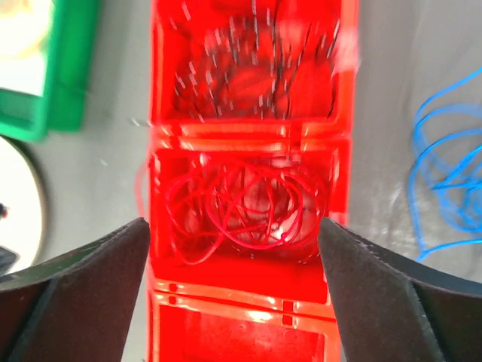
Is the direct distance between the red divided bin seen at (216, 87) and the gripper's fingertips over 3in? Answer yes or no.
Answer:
Yes
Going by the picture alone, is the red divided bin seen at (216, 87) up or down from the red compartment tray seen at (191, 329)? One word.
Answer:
Up
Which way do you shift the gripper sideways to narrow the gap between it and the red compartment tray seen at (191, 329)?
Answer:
Left
